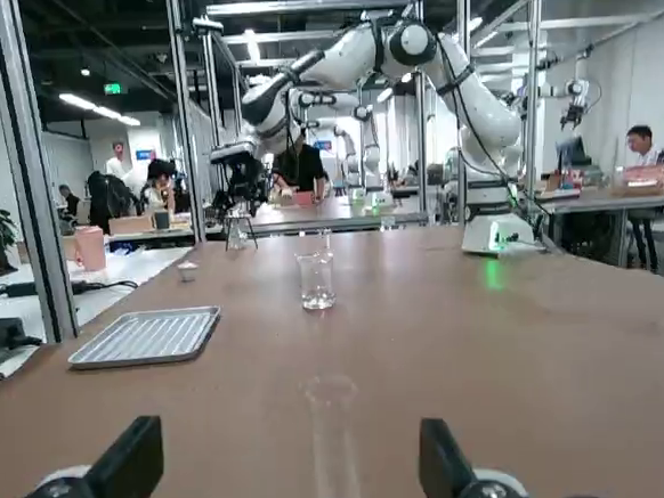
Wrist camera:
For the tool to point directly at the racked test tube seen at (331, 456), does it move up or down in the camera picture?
Down
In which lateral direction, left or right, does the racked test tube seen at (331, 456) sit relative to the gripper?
Right
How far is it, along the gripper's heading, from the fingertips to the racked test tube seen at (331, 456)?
Approximately 23.6cm
